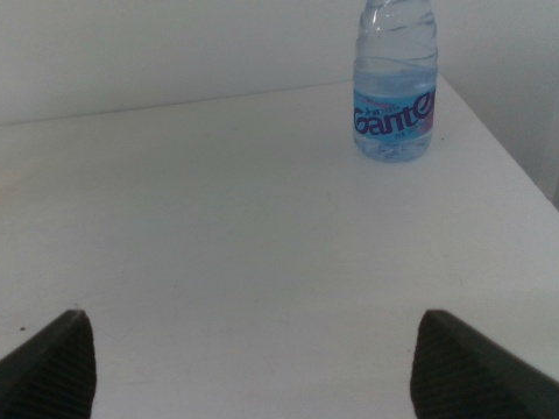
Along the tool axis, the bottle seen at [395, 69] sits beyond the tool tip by 32.5 centimeters.
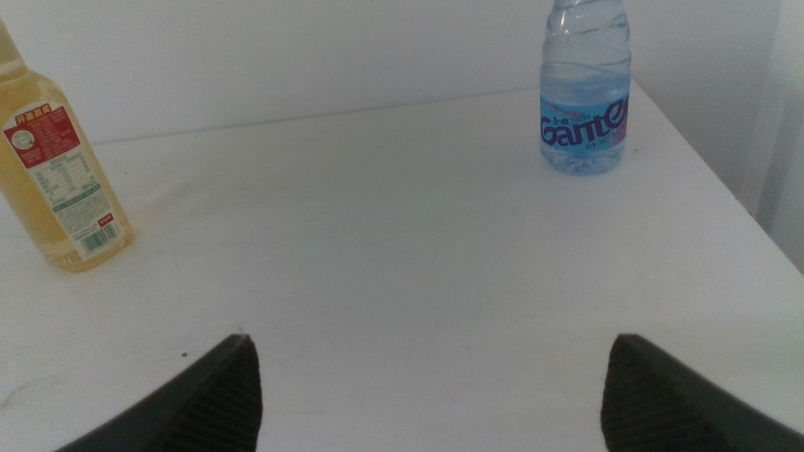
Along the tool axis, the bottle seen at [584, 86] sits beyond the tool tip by 32.5 centimeters.
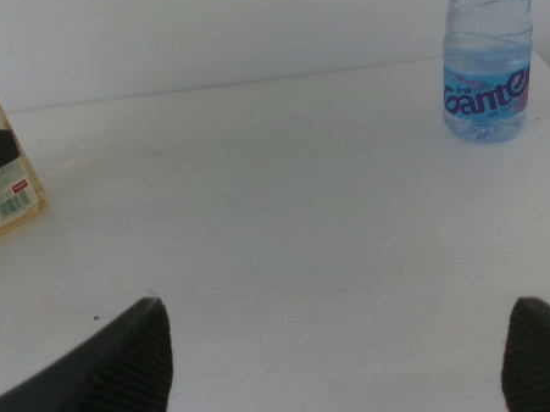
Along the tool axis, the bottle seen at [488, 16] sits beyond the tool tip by 32.3 centimeters.
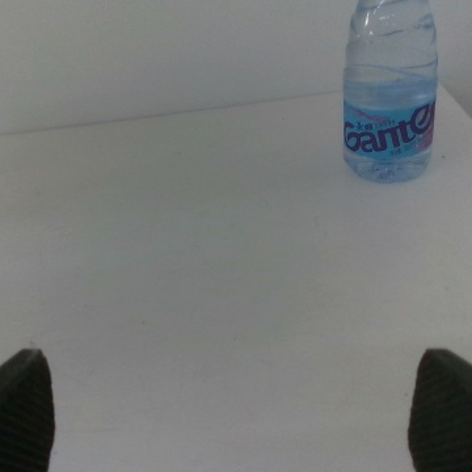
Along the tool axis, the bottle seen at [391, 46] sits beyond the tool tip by 32.4 centimeters.
